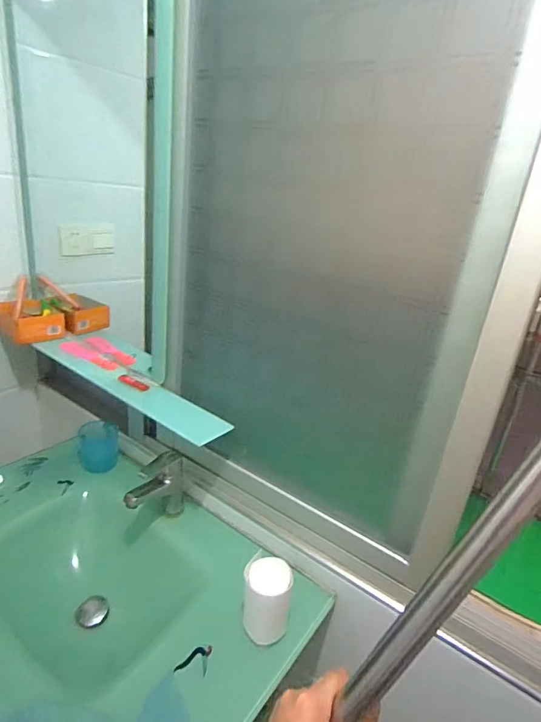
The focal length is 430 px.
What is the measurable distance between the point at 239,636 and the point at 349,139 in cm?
82.5

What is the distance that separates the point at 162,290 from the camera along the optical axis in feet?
2.919

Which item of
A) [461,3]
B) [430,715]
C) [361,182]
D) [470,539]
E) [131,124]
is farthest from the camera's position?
[131,124]

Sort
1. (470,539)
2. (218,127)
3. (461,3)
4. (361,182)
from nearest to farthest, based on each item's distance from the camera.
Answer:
1. (470,539)
2. (461,3)
3. (361,182)
4. (218,127)

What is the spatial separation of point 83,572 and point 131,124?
1.290 m

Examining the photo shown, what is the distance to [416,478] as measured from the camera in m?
0.713

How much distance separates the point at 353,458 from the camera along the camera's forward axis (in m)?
0.786

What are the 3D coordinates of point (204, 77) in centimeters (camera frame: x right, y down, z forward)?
(-11.6, -49.7, 75.2)

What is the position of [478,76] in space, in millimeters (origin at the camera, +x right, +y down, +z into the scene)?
(252, -345, 520)

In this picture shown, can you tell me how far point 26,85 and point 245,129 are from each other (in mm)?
756

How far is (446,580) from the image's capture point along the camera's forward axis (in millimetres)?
301

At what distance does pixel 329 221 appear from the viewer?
702mm

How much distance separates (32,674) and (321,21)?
1.101 m

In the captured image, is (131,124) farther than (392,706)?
Yes

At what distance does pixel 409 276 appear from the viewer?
0.653 metres

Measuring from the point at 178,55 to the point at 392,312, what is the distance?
58.8 centimetres

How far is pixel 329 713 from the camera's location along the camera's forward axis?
1.092ft

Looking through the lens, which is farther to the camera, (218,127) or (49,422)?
(49,422)

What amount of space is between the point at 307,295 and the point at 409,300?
0.177 metres

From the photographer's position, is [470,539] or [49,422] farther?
[49,422]

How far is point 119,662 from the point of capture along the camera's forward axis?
713 millimetres

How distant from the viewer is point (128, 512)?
95.8cm

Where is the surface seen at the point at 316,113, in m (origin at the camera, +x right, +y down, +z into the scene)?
(0.069, -0.373, 0.647)
